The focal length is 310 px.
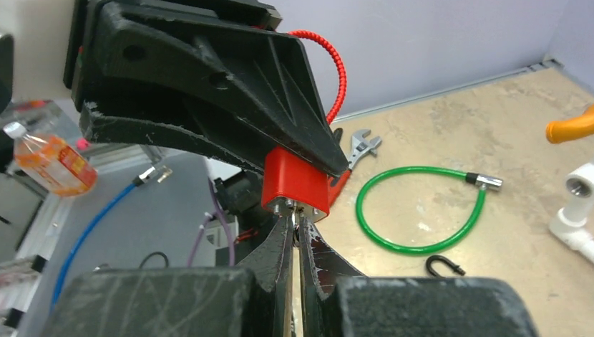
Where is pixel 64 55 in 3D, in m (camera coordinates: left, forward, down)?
(0.094, 0.126, -0.046)

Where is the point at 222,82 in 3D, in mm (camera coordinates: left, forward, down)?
(31, 131, -36)

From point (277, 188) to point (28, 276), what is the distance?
0.76 metres

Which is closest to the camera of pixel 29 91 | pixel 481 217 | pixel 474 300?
pixel 474 300

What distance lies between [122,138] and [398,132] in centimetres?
63.4

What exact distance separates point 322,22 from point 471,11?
1.104 ft

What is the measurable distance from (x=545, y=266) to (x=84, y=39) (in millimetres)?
591

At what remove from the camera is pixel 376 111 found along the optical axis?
2.508 feet

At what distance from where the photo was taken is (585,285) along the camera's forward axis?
42.4 centimetres

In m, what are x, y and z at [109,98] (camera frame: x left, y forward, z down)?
(0.083, 0.138, -0.031)

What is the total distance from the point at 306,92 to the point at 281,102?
0.92 inches

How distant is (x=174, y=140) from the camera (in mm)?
155

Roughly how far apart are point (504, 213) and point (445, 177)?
0.377 feet

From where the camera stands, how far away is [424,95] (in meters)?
0.80

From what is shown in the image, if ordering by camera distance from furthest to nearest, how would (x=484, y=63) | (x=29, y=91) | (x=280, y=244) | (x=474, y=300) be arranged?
(x=484, y=63) > (x=29, y=91) > (x=280, y=244) > (x=474, y=300)

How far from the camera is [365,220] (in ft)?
1.86

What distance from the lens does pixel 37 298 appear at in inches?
23.44

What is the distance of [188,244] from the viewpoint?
0.61m

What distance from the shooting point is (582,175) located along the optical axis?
36.2 cm

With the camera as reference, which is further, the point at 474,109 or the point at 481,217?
the point at 474,109

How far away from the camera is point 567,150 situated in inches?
22.47

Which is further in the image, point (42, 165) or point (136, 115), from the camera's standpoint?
point (42, 165)

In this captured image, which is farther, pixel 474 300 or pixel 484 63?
pixel 484 63
